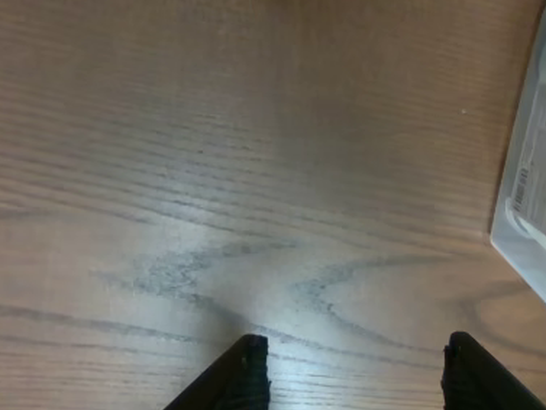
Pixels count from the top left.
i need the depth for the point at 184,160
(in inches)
11.1
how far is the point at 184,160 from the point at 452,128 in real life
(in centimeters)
16.3
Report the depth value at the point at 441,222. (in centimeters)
30.0
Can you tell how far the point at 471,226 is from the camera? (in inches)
11.9
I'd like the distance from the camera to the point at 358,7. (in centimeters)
25.8
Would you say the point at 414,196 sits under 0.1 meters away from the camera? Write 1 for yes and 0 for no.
0
